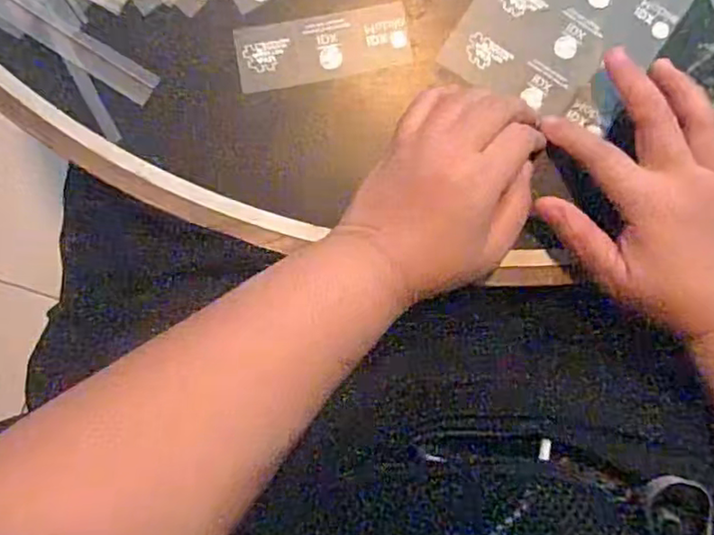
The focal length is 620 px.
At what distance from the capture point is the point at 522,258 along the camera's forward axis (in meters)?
0.359

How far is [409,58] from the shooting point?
1.174ft

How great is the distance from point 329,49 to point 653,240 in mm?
212

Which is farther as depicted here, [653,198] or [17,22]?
[17,22]

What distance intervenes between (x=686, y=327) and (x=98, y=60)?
14.19 inches

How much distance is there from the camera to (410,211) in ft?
1.012

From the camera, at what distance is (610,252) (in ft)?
1.070

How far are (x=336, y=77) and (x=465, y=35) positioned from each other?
81mm

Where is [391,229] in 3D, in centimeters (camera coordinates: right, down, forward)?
(1.8, -2.0, 31.0)

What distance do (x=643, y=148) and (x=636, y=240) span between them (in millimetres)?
50

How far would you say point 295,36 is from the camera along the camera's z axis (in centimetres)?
36.0

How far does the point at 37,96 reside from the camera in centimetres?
36.3

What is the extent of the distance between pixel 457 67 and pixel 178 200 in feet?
0.603

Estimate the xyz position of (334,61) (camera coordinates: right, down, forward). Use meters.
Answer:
(-0.013, -0.124, 0.360)

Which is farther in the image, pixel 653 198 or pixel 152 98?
pixel 152 98

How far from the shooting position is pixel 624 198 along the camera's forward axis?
32.4cm

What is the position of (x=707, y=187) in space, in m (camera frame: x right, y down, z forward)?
(0.186, -0.043, 0.320)

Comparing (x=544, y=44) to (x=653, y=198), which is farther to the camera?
(x=544, y=44)

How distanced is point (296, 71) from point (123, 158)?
11.4 centimetres

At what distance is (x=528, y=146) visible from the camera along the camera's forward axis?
32.1cm

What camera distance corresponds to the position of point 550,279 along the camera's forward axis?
1.184ft
